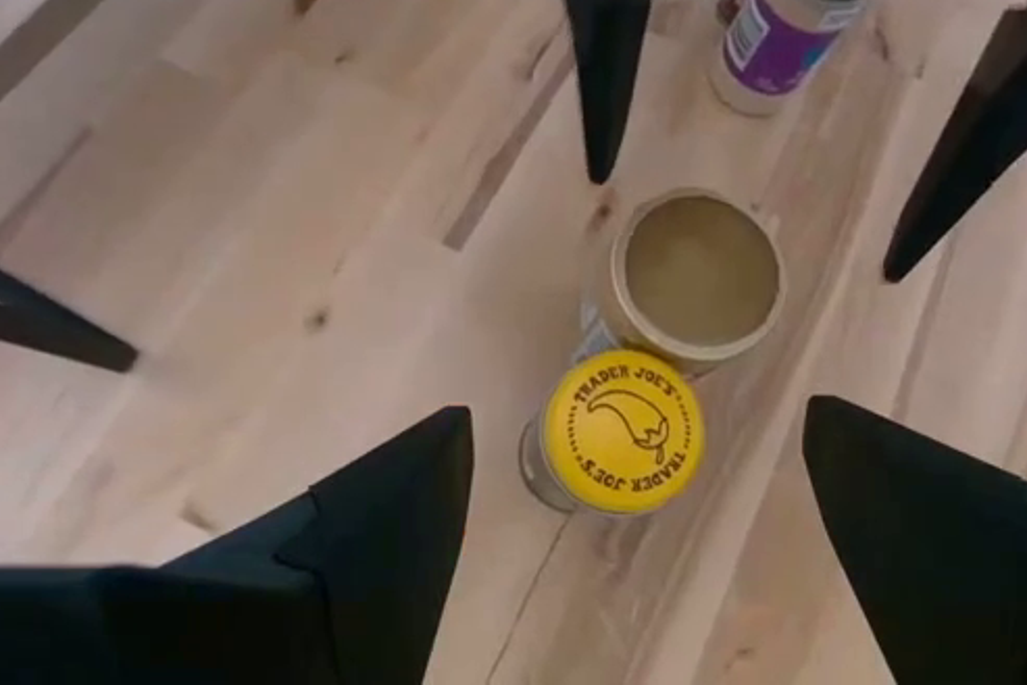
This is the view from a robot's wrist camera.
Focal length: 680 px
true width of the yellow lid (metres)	0.048
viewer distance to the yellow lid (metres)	0.199
